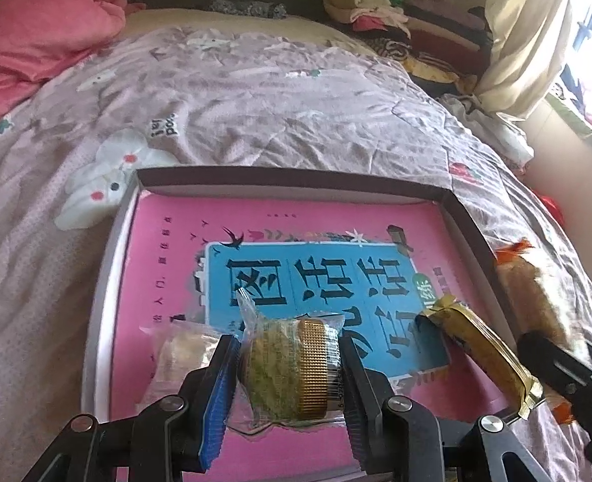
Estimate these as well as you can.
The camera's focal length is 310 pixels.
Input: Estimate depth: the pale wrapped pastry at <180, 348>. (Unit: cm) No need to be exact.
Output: Estimated at 13cm.
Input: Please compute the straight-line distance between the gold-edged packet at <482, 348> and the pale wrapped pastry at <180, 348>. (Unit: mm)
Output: Approximately 191mm.
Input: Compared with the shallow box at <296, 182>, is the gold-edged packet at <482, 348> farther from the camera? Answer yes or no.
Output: no
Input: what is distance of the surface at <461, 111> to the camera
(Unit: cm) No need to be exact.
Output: Looks like 126cm.
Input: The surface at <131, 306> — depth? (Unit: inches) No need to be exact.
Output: Looks like 7in.
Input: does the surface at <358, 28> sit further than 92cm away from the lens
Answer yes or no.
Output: yes
